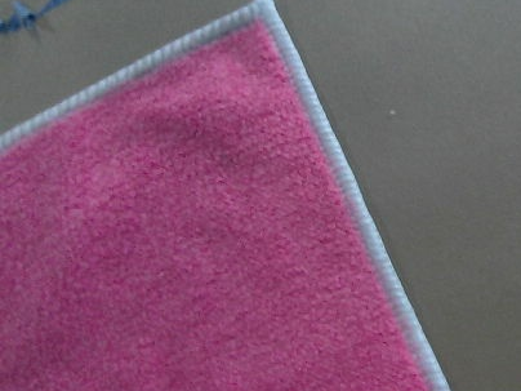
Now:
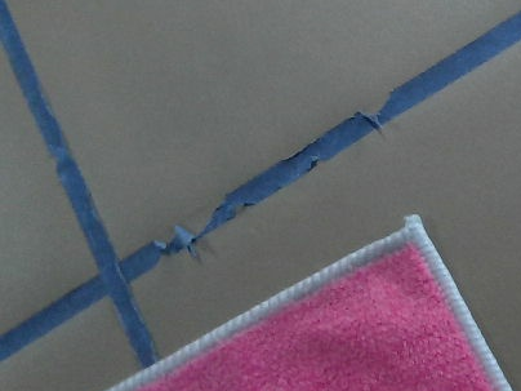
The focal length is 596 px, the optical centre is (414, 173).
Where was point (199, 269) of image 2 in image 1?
[36, 47]
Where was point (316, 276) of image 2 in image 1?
[157, 54]
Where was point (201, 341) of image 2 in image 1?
[33, 121]
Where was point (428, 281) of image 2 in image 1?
[274, 60]
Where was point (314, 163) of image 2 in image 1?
out of view
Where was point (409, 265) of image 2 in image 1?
[255, 42]
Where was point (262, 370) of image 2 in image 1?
[94, 151]
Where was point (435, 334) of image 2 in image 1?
[276, 113]
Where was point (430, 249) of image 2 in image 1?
[278, 27]
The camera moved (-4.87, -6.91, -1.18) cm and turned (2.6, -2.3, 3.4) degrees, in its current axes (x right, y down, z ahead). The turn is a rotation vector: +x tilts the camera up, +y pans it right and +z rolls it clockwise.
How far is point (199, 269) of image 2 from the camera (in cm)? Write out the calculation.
In image 1: (36, 47)
Lens distortion: small
Without the rotation = (36, 47) rotated by (-2.6, 2.3, -3.4) degrees = (66, 99)
Parallax in y = 99 - 269 = -170 px
Pixels from centre = 99 - 173 = -74 px
Depth = (focal length · move down - pixels from centre · move ahead) / parallax = (596 · (-6.91) - (-74) · (-1.18)) / (-170) = (-4118.36 - 87.32) / (-170) = -4205.68 / (-170) = 24.7 cm
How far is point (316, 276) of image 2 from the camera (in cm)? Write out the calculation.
In image 1: (157, 54)
Lens distortion: small
Without the rotation = (157, 54) rotated by (-2.6, 2.3, -3.4) degrees = (181, 98)
Parallax in y = 98 - 276 = -178 px
Pixels from centre = 98 - 173 = -75 px
Depth = (focal length · move down - pixels from centre · move ahead) / parallax = (596 · (-6.91) - (-75) · (-1.18)) / (-178) = (-4118.36 - 88.5) / (-178) = -4206.86 / (-178) = 23.6 cm
